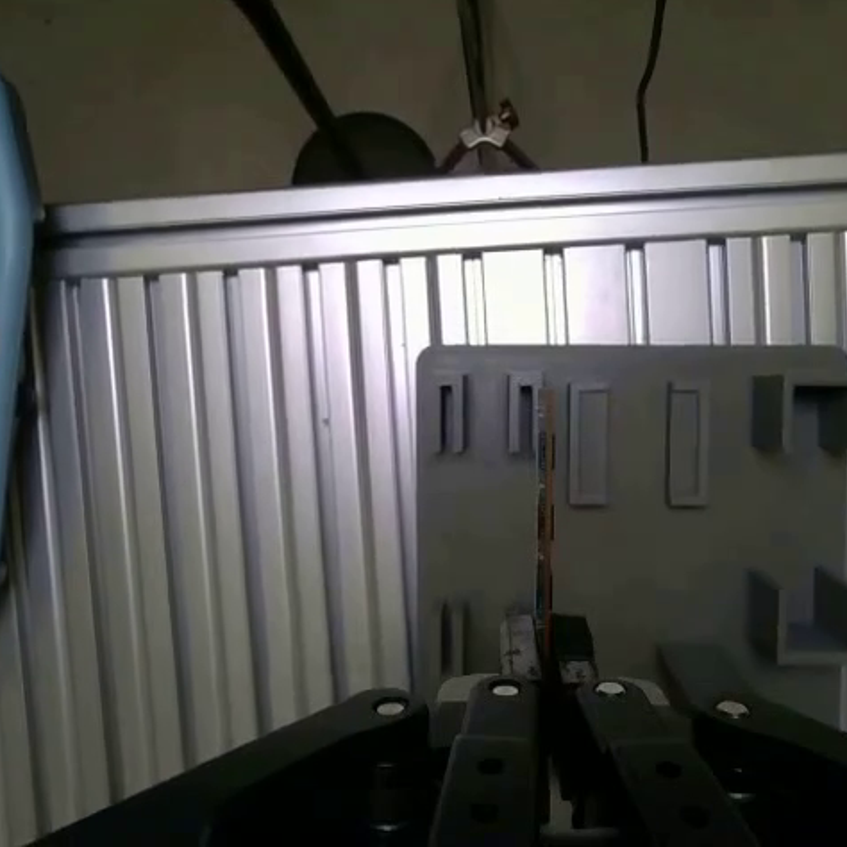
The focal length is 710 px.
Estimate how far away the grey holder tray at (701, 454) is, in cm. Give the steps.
Real size ≈ 20.5 cm
Edges: (419, 534), (844, 534)
Size in the image = 844 − 419 = 425 px
Distance from the camera = focal length × real size / size in the image = 710 × 20.5 / 425 = 34.2 cm
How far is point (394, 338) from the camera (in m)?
0.347
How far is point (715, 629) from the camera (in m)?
0.341
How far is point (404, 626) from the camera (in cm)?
35.3
